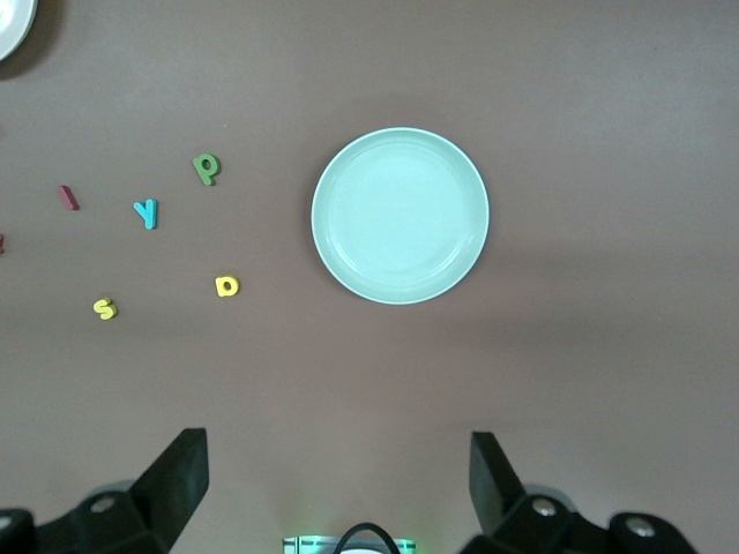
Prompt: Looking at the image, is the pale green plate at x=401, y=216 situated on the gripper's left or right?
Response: right

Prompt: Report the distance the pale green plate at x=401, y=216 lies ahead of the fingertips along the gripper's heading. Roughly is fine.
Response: 37 cm

